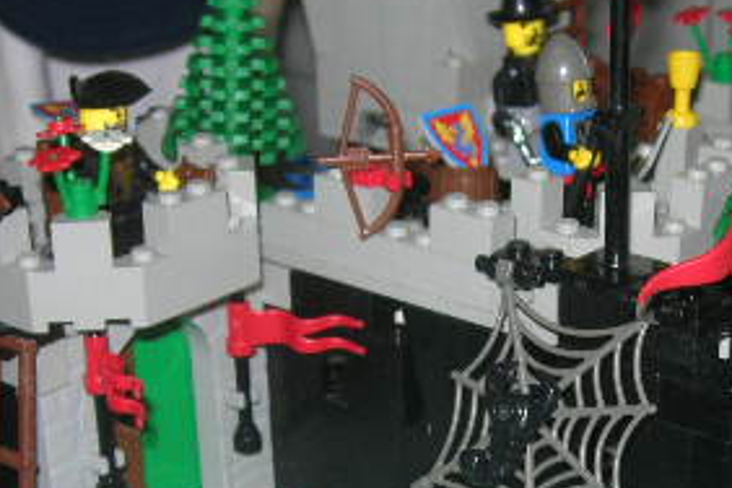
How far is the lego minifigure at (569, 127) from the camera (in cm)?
41.3
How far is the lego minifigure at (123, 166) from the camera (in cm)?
41.9
